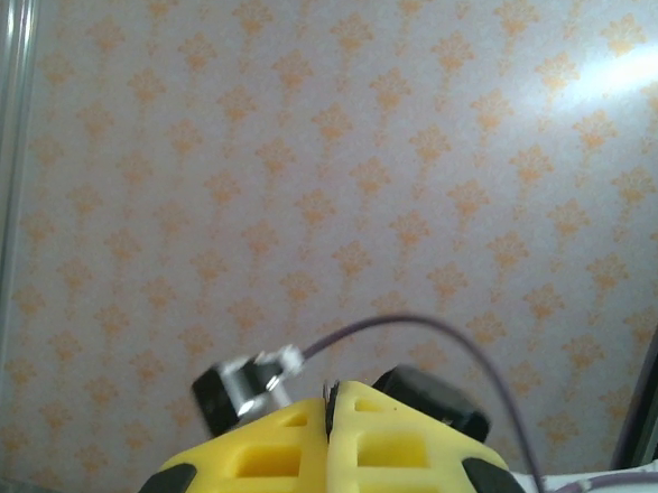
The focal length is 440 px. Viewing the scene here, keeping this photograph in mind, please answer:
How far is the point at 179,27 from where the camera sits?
0.634 m

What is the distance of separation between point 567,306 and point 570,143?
0.759 feet

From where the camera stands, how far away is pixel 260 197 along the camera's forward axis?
65.7 centimetres

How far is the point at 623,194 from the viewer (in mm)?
613

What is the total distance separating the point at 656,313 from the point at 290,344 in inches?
20.99

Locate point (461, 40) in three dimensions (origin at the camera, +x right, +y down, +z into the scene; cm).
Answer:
(18.1, -28.1, 60.2)

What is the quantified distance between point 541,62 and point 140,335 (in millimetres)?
718

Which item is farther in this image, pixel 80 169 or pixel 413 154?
pixel 80 169

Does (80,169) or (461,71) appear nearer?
(461,71)

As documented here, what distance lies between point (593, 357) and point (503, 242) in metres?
0.218

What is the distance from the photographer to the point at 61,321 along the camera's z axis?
70.8cm

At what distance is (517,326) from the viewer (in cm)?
65.0

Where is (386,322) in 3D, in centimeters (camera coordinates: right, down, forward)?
(8.6, 11.4, 66.6)

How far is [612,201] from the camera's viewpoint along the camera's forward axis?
0.615 m

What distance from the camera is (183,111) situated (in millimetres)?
650

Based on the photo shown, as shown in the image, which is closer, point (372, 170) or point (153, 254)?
point (372, 170)

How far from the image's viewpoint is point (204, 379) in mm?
300
